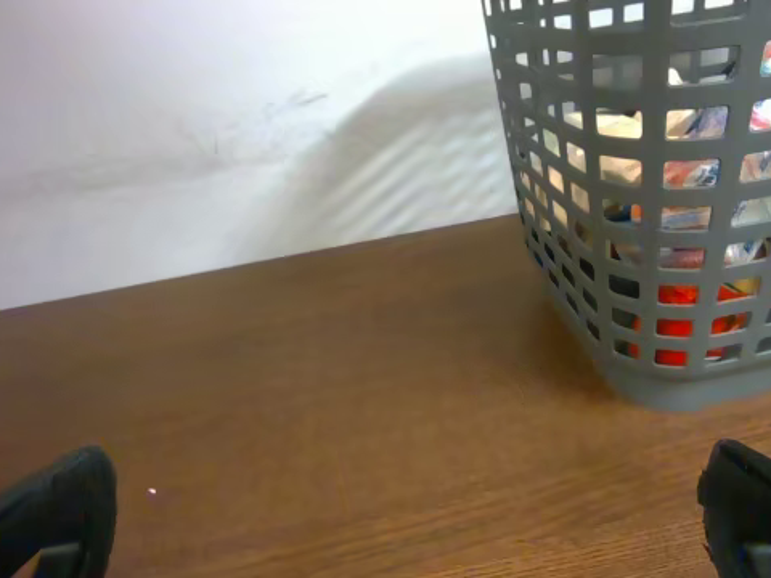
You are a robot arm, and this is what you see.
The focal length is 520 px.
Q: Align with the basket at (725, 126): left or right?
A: right
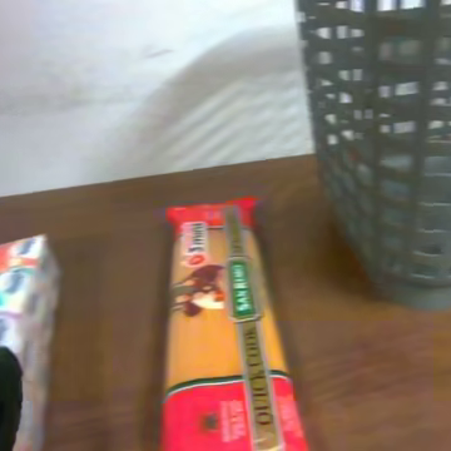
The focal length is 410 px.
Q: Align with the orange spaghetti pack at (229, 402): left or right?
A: left
